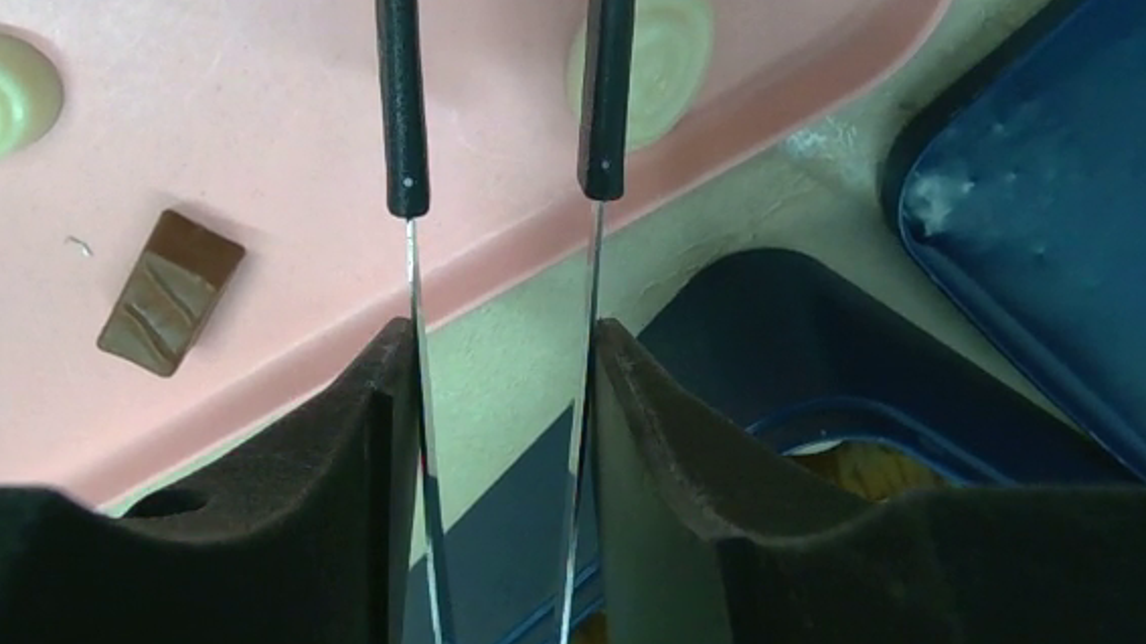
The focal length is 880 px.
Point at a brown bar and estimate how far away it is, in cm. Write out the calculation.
Pixel: (185, 268)
Edges: (136, 362), (205, 229)
Span in pixels = sqrt((205 - 136)**2 + (362 - 229)**2) = 150 px
Real span ~ 3.5 cm
Distance = focal length * real span / span in pixels = 880 * 3.5 / 150 = 20.5 cm
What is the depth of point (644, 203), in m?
0.186
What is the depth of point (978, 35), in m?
0.181
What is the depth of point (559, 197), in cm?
19.7
